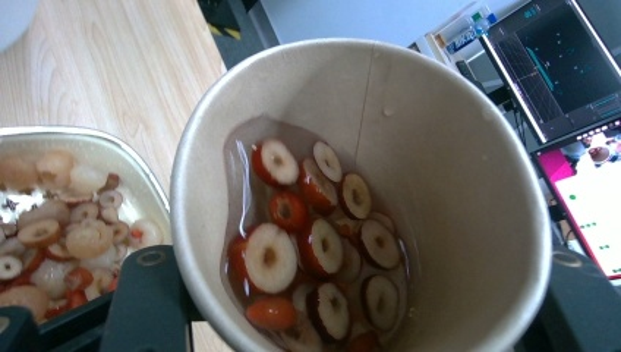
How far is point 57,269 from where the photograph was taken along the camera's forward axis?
17.1cm

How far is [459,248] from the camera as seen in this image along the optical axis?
8.5cm

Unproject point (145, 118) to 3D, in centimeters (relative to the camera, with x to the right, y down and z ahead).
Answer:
(-19.7, -6.9, 38.0)

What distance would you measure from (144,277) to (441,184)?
0.258ft

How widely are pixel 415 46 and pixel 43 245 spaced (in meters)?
1.388

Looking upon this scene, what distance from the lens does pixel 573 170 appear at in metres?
1.359

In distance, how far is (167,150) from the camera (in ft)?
1.258

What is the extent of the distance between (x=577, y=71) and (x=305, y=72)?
1.669 m

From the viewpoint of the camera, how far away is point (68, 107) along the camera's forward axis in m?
0.322

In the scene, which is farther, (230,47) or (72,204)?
(230,47)

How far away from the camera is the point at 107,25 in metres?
0.395

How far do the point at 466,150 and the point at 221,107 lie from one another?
0.208 ft

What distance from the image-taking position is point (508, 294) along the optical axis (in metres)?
0.061

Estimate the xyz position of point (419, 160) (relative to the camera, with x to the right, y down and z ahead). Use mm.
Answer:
(34, -5, 98)

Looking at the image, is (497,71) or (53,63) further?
(497,71)

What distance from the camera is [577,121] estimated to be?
4.324 ft

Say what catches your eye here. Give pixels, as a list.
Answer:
- paper cup [426, 185]

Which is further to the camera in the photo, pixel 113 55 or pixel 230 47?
pixel 230 47
